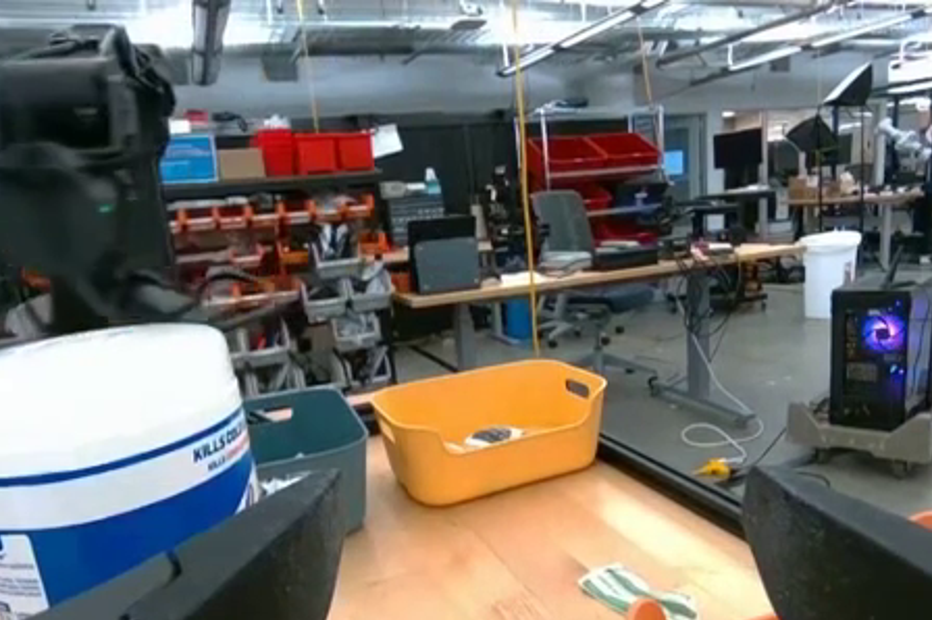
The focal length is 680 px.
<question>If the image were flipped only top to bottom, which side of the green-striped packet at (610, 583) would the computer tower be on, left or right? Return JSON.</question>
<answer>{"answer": "right"}</answer>
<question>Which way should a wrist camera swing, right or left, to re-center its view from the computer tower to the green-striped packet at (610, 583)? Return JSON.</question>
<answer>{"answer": "left"}</answer>
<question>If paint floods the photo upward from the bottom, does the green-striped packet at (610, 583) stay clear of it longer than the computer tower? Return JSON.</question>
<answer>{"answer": "no"}</answer>
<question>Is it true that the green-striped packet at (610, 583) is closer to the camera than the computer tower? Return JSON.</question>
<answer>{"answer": "yes"}</answer>
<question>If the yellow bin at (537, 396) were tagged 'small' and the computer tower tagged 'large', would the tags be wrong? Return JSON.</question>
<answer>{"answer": "no"}</answer>
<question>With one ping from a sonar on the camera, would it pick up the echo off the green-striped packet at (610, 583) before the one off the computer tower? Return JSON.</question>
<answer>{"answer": "yes"}</answer>
